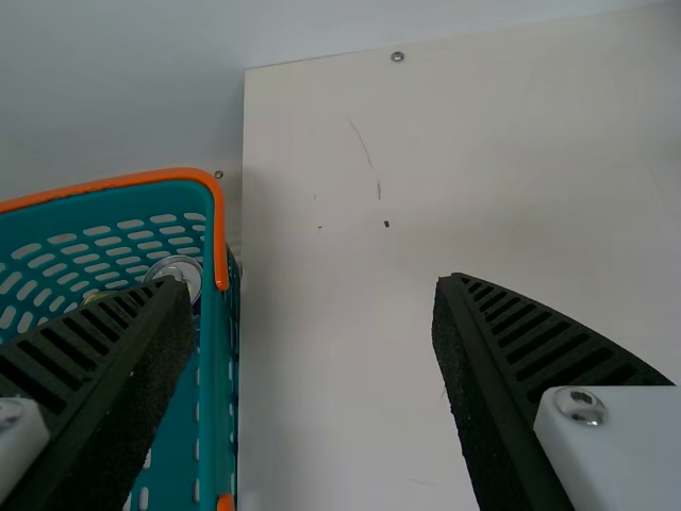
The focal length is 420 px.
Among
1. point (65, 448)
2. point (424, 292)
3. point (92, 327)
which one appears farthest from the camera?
point (424, 292)

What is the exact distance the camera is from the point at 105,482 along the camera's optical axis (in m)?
0.074

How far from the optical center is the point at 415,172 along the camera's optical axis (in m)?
0.377

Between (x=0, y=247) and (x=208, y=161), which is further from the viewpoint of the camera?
(x=208, y=161)

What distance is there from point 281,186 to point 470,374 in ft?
1.066

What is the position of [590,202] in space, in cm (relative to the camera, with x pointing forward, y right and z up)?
(34.5, 20.9, 3.9)

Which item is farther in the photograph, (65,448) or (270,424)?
(270,424)

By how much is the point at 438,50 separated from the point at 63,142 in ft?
1.554

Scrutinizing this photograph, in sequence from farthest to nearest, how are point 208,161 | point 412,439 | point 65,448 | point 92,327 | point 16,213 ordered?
point 208,161
point 16,213
point 412,439
point 92,327
point 65,448

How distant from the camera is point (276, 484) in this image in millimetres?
278

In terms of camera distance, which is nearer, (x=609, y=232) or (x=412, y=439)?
(x=412, y=439)

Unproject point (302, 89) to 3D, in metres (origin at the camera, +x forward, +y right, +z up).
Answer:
(0.438, -0.040, 0.168)

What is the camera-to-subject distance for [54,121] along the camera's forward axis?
19.59 inches

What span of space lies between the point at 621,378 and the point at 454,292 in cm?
4.1

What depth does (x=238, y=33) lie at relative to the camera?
42.4 centimetres

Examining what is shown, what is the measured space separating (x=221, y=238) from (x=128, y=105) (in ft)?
0.997

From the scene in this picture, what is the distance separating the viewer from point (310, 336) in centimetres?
32.1

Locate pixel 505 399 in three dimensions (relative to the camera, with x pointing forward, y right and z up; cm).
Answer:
(7.4, 3.0, -2.7)

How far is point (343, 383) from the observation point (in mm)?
302

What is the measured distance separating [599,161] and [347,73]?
0.259 m

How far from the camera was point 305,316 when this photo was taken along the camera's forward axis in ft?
1.078

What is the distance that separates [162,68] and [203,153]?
0.457ft

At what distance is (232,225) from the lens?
1.330 ft
